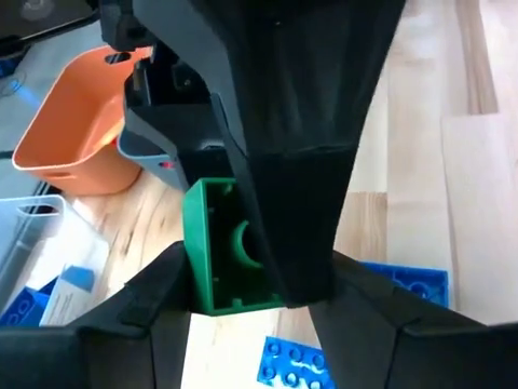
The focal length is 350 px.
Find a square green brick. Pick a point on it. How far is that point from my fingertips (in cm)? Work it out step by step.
Where the fingertips would meet: at (247, 259), depth ≈ 11.0 cm
Square green brick: at (222, 251), depth ≈ 9.3 cm
Forward = object depth - fingertip depth = 9.3 - 11.0 = -1.7 cm
Right of the fingertips ≈ -0.8 cm
Down from the fingertips ≈ -0.5 cm
Distance = sqrt(forward^2 + right^2 + down^2) = sqrt((-1.7)^2 + (-0.8)^2 + (-0.5)^2) = 1.9 cm
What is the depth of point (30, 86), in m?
2.680
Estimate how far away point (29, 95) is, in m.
2.607
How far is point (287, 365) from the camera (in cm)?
24.3
